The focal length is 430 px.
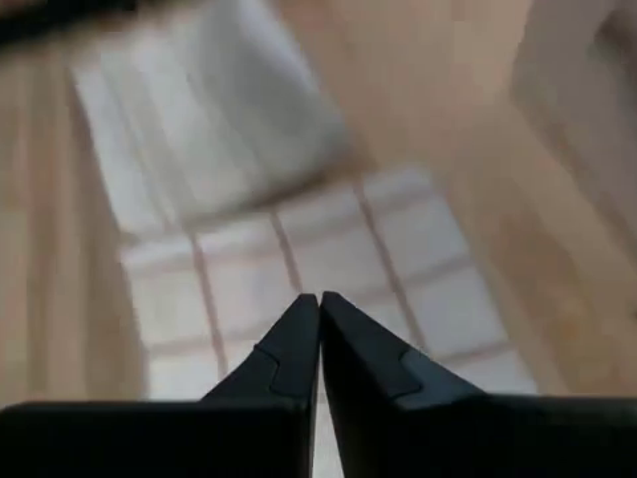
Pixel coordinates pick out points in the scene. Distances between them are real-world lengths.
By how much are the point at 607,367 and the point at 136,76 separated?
1.475 feet

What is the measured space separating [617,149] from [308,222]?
210 mm

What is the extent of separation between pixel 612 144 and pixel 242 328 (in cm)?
27.7

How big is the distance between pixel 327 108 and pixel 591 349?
0.26 metres

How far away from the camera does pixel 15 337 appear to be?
0.30m

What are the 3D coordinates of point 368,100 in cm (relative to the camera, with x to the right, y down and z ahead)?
(4.2, -11.9, 37.3)

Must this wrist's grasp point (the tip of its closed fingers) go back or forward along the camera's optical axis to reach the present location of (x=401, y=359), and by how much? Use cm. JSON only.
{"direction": "back", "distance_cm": 3.9}

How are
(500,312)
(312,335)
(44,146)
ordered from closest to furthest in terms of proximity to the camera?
1. (312,335)
2. (500,312)
3. (44,146)

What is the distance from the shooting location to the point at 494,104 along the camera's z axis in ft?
1.19

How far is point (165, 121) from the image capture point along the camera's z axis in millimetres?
382

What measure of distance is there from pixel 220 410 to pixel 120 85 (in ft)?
1.47

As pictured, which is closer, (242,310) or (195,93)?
(242,310)

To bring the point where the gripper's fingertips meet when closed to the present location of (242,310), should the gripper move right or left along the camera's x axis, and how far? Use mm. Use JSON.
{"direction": "left", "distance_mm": 56}

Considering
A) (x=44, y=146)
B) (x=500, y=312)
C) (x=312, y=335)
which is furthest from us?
(x=44, y=146)

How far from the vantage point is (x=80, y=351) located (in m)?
0.30

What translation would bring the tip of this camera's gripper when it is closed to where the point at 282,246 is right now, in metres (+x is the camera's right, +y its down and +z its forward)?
(-0.029, -0.013, 0.212)

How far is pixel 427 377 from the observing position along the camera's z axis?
64mm

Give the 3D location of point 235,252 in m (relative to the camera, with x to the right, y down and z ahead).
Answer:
(-0.064, 0.011, 0.322)

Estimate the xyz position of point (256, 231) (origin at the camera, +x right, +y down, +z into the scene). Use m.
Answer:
(-0.048, -0.006, 0.328)

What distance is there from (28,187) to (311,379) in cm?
40.4

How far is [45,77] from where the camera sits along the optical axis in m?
0.42

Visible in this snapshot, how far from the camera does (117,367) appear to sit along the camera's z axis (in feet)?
0.95

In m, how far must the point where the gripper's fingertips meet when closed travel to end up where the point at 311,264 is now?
0.20

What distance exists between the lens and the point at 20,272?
1.076 feet

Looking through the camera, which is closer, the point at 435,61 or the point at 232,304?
the point at 232,304

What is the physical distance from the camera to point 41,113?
40.0 centimetres
